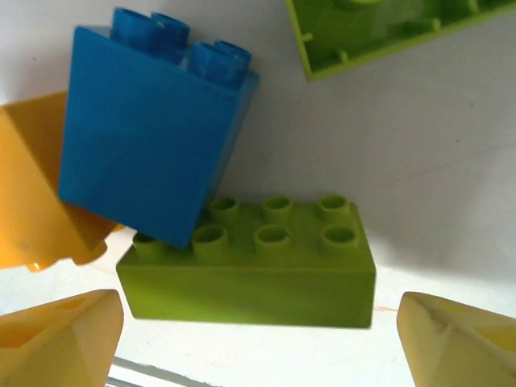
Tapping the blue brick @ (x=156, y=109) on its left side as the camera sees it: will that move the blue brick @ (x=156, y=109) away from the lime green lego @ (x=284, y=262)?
No
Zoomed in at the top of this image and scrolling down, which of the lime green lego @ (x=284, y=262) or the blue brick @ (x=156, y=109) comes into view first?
The blue brick
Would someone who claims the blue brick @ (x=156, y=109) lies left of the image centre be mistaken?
No
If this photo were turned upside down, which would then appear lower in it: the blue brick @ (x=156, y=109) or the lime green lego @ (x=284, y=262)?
The blue brick
